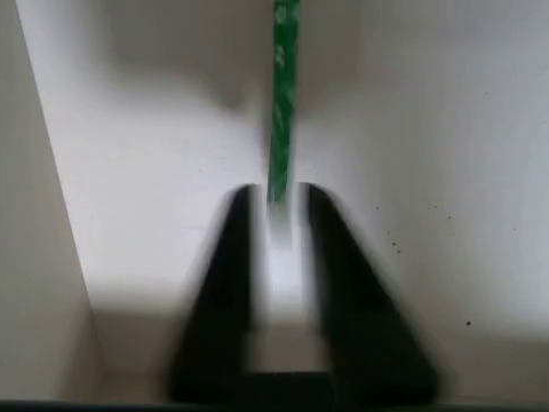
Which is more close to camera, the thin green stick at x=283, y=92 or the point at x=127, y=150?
the thin green stick at x=283, y=92
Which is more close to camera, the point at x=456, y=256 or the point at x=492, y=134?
the point at x=492, y=134
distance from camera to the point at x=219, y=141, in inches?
6.5 in
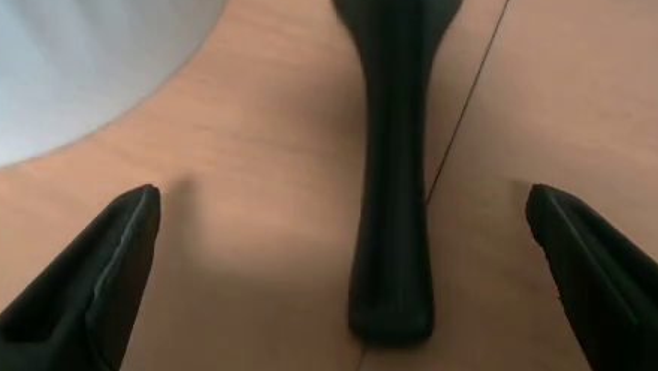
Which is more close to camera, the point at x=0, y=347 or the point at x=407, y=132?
the point at x=0, y=347
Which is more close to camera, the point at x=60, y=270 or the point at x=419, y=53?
the point at x=60, y=270
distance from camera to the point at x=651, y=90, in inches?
6.5 in
